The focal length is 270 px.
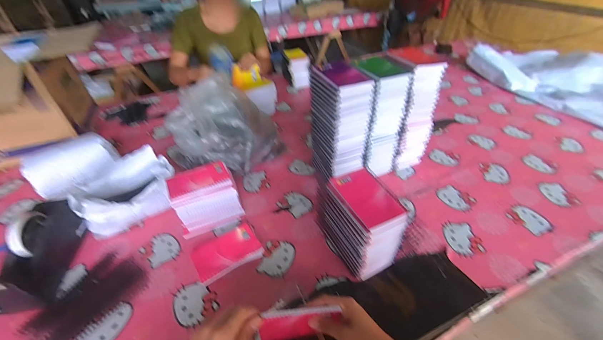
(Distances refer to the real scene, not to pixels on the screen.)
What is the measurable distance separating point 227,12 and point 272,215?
42.57 inches

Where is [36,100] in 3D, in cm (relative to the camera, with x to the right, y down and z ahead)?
(-75.7, -20.0, 75.9)

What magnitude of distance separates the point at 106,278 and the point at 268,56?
118.1 centimetres

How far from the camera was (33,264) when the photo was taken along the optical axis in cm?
49.4

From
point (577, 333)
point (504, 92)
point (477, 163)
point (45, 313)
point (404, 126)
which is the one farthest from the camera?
point (577, 333)

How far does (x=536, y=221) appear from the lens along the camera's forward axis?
0.63 metres

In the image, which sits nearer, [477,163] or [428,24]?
[477,163]

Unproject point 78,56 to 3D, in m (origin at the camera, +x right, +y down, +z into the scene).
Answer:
(-1.531, -0.781, 1.820)

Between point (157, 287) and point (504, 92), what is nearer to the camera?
point (157, 287)

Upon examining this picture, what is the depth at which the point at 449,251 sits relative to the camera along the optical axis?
57.0 centimetres

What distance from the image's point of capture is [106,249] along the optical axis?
597 mm

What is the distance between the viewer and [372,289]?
1.682ft

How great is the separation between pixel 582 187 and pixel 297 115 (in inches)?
34.96

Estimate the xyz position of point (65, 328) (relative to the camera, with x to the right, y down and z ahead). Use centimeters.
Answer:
(-41.8, 28.0, 46.9)

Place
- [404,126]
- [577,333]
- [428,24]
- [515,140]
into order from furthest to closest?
1. [428,24]
2. [577,333]
3. [515,140]
4. [404,126]

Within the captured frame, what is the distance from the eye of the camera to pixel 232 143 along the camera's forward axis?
26.02 inches

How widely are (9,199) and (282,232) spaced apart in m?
0.77

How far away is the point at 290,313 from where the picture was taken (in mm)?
411

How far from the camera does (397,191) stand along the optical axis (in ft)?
2.34

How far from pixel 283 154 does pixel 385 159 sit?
306mm

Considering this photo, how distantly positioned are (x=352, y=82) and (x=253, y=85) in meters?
0.68

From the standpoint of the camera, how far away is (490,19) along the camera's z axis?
5.832ft

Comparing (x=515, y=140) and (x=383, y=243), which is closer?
(x=383, y=243)
